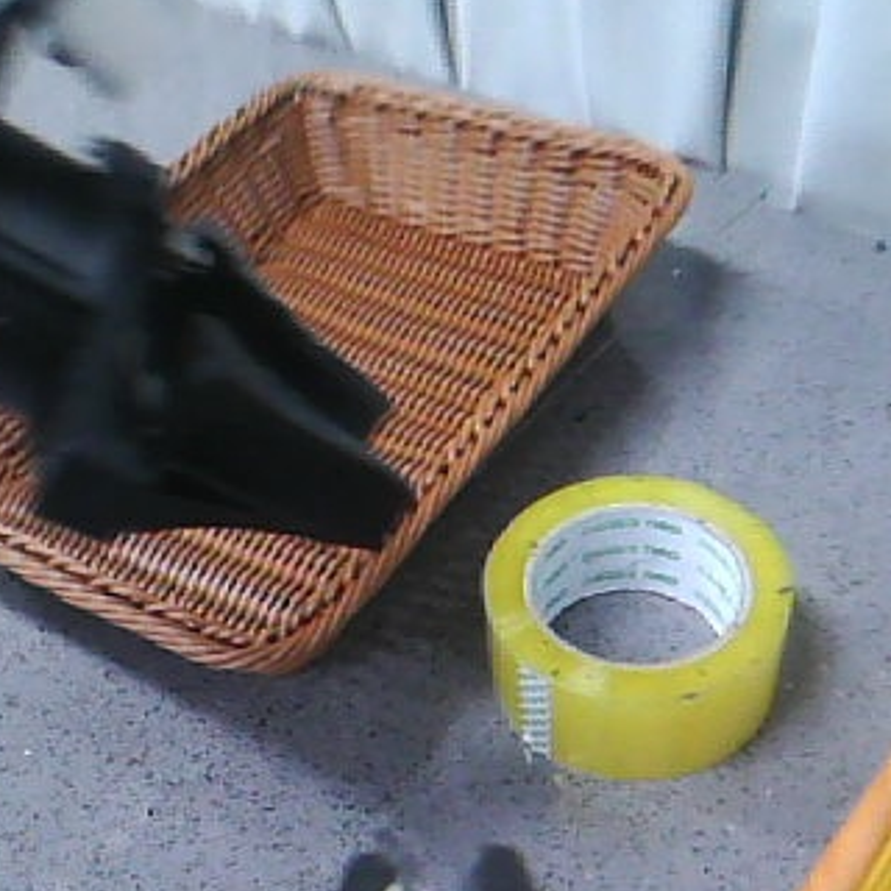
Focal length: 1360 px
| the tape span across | 10.7 cm. |
